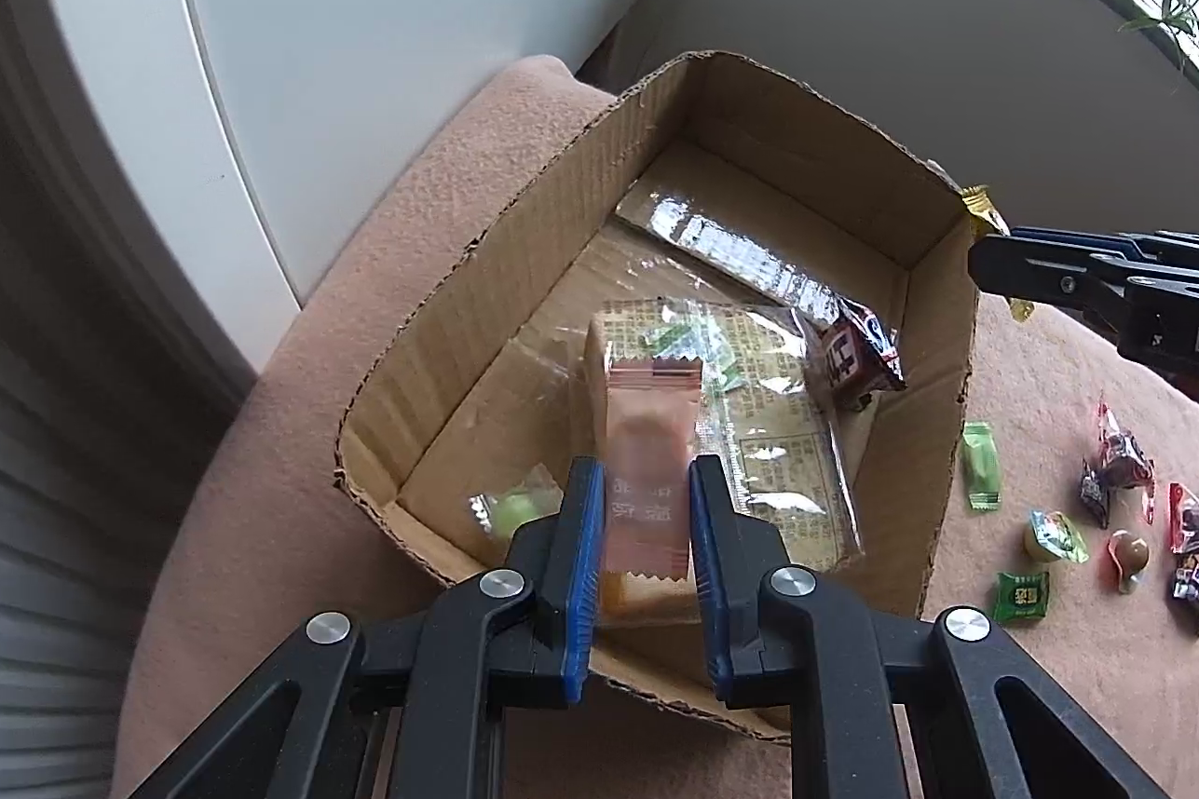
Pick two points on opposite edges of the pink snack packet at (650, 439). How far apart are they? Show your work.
Physical span ≈ 4.8 cm
Edge pixels: (645, 576), (654, 359)
Span in the image = √((654 - 645)² + (576 - 359)²) = 217 px
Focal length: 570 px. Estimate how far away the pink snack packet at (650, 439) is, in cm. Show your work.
Distance from the camera = focal length · physical span / span in the image = 570 · 4.8 / 217 = 12.6 cm
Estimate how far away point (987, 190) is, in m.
0.72
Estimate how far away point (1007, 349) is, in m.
0.29
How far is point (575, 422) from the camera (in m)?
0.20
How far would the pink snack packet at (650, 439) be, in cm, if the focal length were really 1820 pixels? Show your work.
Distance from the camera = focal length · physical span / span in the image = 1820 · 4.8 / 217 = 40.3 cm
